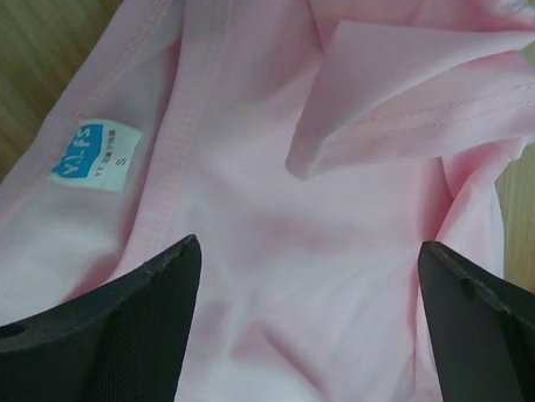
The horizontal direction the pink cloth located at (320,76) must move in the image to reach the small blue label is left.
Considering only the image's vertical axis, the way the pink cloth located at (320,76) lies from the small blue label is up.
